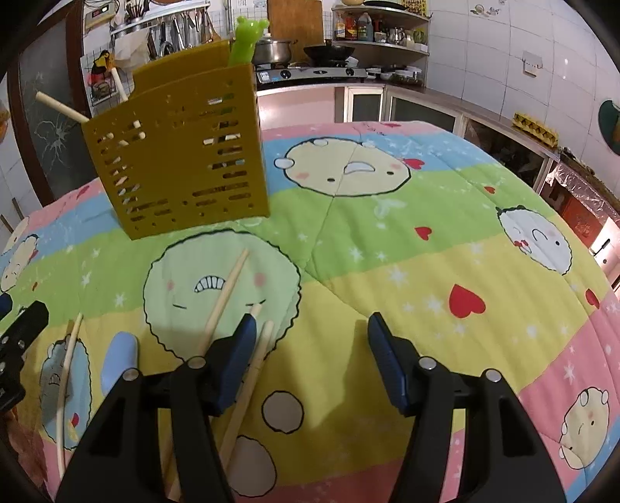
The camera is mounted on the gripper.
(1) Depth to the holder seen at x=178, y=155, please.
Solution: 15.3 cm or so.
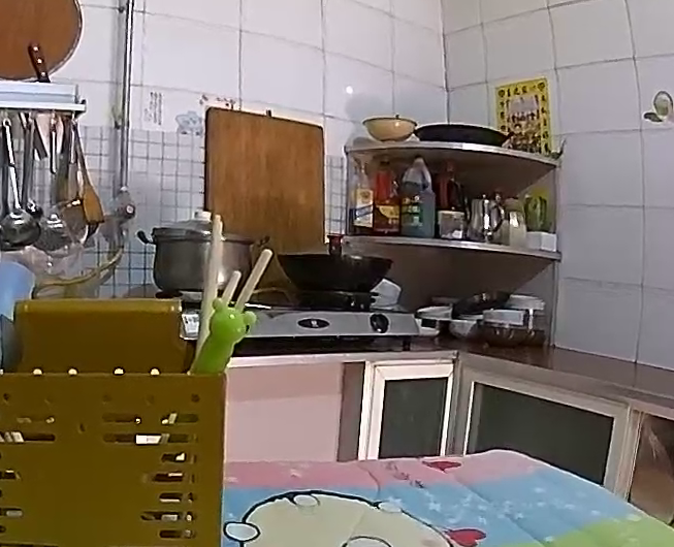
(2) Depth to the surface at x=365, y=413, please.
Solution: 155.9 cm or so.
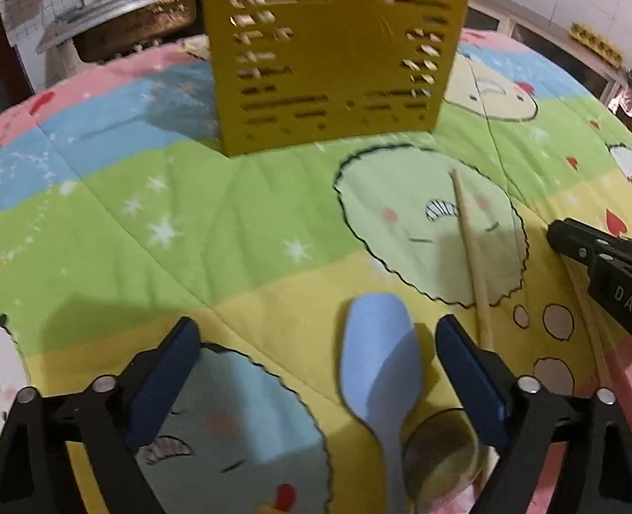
(3) Depth to the metal spoon seen at x=441, y=460, please.
Solution: 9.7 cm or so.
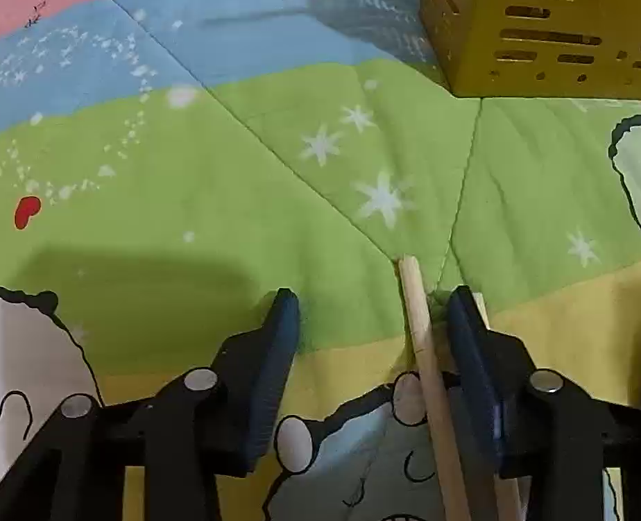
(4) Depth to the chopstick seen at x=427, y=364, please.
Solution: 11.4 cm or so.
